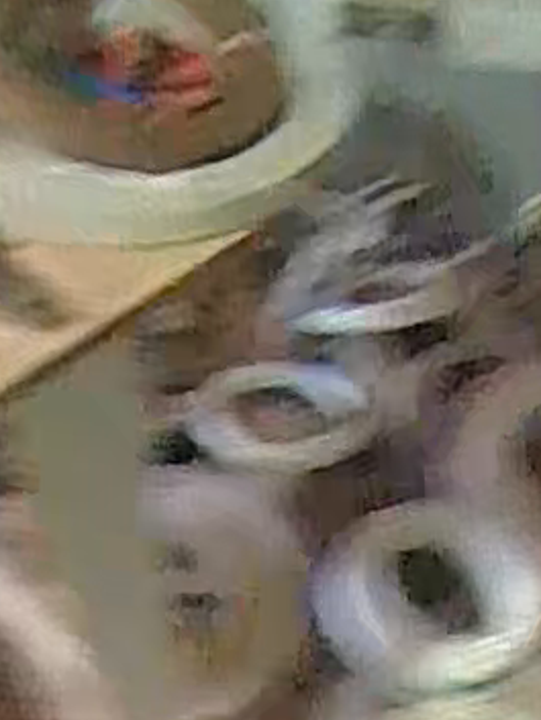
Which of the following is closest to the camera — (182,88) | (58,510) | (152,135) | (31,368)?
(31,368)

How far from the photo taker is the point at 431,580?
1.670 m

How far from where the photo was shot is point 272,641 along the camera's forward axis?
5.003ft

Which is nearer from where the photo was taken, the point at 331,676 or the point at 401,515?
the point at 331,676

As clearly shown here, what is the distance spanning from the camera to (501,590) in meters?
1.631

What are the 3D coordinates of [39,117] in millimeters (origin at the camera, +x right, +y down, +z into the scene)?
(-139, -147, 812)

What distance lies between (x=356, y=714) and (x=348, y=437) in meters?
0.489

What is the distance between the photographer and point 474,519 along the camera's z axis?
1688mm

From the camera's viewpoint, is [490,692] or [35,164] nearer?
[35,164]

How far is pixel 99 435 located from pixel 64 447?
5.1cm

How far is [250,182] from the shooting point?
806 mm

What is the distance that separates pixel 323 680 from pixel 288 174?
0.878 meters

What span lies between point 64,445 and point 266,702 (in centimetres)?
44.1

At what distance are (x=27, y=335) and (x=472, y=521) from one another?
41.80 inches

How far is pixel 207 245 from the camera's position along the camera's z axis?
0.839m

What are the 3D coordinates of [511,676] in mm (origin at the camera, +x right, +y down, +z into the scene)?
(299, 394, 1534)

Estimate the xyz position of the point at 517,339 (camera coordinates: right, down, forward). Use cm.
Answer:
(36.1, -3.0, 183.7)

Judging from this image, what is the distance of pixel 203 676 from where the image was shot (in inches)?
59.88

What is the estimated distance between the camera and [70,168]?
82.1 centimetres

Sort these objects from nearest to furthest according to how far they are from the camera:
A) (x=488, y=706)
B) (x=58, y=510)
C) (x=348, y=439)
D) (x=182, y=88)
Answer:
(x=182, y=88), (x=488, y=706), (x=58, y=510), (x=348, y=439)

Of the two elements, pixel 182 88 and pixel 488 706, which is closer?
pixel 182 88

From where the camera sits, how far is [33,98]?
805 millimetres

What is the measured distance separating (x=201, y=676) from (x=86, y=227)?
831mm
